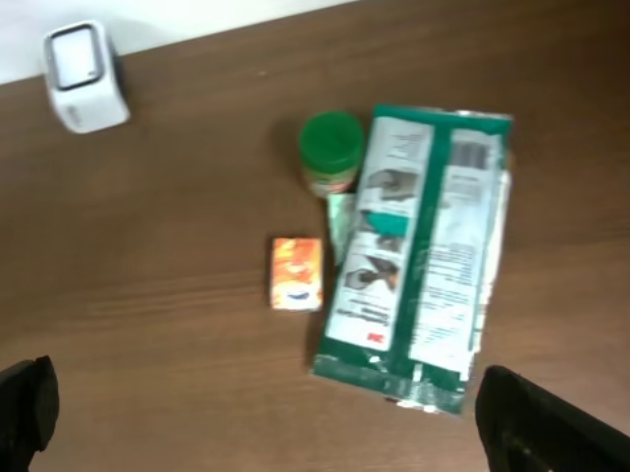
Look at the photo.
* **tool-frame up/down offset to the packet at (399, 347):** down by 19.1 cm
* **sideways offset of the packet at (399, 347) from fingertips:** right by 13.1 cm
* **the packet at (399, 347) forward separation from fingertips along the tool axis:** 24.7 cm
